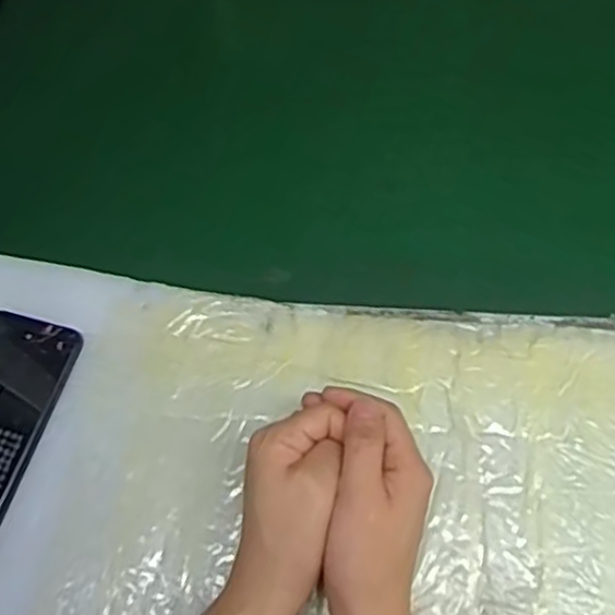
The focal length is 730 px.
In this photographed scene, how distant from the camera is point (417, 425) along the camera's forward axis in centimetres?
52.1

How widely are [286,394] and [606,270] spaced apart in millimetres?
406

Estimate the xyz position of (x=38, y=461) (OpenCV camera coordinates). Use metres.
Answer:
(-0.181, 0.098, 0.537)

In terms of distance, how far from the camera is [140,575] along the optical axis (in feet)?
1.670

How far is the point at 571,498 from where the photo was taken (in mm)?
497

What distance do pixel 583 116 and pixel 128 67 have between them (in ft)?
1.529

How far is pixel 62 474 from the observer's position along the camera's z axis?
535mm

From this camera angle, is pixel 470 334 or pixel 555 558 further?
pixel 470 334

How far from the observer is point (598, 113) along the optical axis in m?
0.723

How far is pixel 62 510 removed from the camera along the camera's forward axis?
52.7 centimetres

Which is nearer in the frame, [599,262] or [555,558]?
[555,558]

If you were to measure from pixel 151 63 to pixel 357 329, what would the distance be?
331 millimetres

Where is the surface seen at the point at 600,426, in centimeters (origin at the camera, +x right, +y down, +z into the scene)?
(20.0, 7.6, 50.9)

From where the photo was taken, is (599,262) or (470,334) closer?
(470,334)

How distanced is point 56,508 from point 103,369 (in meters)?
0.093

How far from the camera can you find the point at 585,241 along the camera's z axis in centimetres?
75.7

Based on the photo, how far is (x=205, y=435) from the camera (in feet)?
1.752

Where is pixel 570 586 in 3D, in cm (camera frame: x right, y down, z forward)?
(16.3, 16.4, 48.1)

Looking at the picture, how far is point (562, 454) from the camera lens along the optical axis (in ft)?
1.658

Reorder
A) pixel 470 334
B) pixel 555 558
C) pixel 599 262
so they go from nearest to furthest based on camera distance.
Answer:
pixel 555 558, pixel 470 334, pixel 599 262

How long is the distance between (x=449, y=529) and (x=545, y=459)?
0.256ft

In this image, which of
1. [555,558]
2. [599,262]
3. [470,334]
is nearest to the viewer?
[555,558]

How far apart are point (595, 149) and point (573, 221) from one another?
80 millimetres
